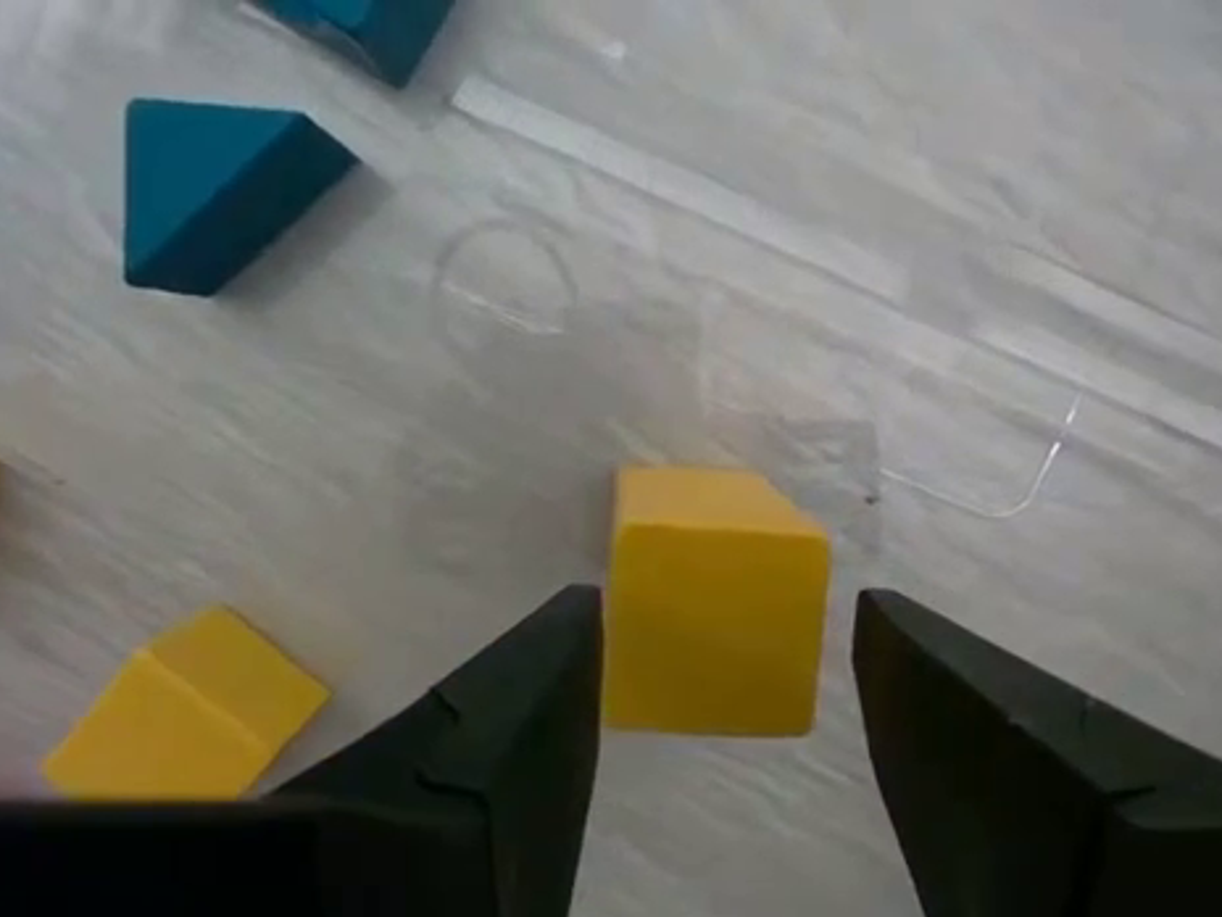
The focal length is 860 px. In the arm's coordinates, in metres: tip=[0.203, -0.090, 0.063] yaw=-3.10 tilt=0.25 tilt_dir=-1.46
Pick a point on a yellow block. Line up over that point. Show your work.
Yellow block: pixel (717, 604)
Going straight down, the gripper lands at: (732, 593)
Error right in the image ≈ -0.002 m
Error up in the image ≈ -0.002 m
Image right, in the arm's axes = (cos(yaw), sin(yaw)) = (cos(-3.10), sin(-3.10)) = (-0.999, -0.042)
Image up, in the arm's axes = (-sin(yaw), cos(yaw)) = (0.042, -0.999)
Move = error right × image right + error up × image up = -0.002 × (-0.999, -0.042) + (-0.002) × (0.042, -0.999) = (0.002, 0.002) m
Target = tip + move = (0.203, -0.090) + (0.002, 0.002) = (0.205, -0.088) m
Distance to move = √(0.002² + 0.002²) = 0.003 m
Lined up to begin with (within 0.02 m)? 0.003 < 0.02, so yes
